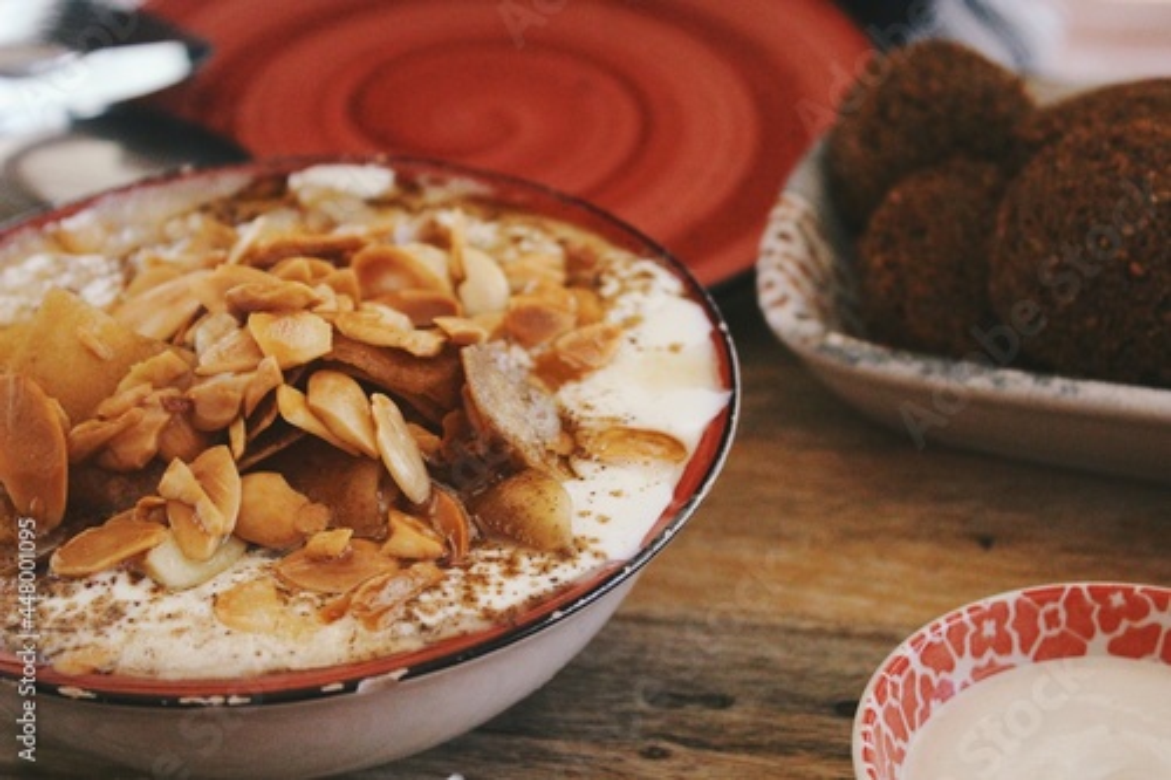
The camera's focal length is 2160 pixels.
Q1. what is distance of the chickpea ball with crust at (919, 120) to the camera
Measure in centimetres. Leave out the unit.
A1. 50.1

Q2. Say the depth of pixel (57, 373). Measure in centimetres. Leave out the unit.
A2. 40.4

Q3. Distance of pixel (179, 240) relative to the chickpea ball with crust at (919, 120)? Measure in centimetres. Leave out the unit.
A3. 17.1

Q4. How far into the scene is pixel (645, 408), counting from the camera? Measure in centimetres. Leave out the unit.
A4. 41.2

